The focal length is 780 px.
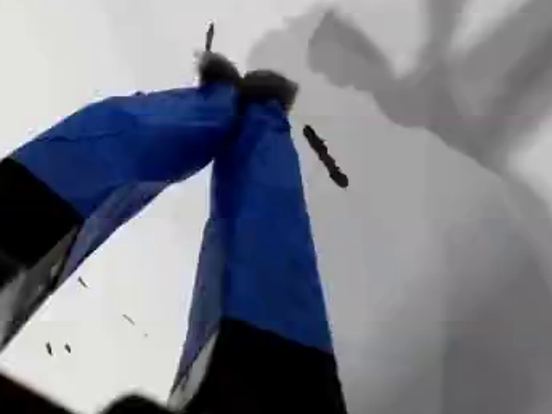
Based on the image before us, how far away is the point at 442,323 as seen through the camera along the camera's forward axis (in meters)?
0.182

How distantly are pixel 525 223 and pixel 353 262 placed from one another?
0.042 metres

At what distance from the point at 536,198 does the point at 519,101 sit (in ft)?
0.065

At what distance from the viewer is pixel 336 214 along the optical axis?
19.2 centimetres

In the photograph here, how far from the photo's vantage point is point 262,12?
19.2 cm

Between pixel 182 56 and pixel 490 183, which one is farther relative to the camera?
pixel 182 56

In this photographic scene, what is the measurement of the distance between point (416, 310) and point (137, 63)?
0.102m

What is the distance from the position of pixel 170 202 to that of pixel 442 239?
3.22 inches

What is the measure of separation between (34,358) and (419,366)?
0.149 m

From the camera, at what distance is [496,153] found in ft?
0.546

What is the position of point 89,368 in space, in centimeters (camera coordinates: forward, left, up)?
(25.9, 6.2, -5.3)

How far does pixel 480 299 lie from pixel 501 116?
4.0 centimetres

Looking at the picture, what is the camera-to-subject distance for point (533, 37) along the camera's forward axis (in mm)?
158

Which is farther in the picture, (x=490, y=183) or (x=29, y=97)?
(x=29, y=97)

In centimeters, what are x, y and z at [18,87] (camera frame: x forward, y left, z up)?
(25.2, 8.5, 3.9)

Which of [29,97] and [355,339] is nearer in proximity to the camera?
[355,339]

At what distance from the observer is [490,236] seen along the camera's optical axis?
17.1cm

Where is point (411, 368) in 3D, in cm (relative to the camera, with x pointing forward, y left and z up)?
(18.9, -3.1, -3.8)

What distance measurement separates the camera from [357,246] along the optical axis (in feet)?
0.624

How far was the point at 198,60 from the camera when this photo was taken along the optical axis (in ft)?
0.678

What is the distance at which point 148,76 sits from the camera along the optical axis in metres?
0.218
